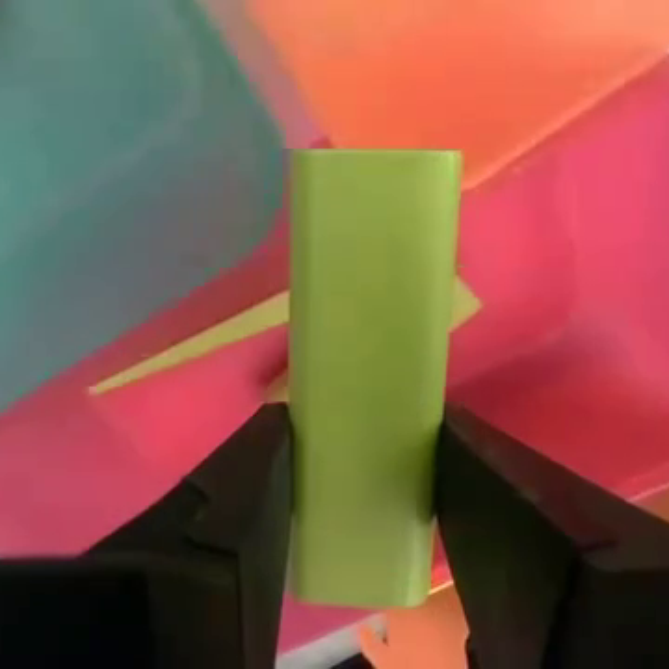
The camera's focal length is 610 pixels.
Question: Do you know how far the fingertips are from the olive green block at (374, 380)?
A) 3.9cm
B) 2.1cm
Answer: B) 2.1cm

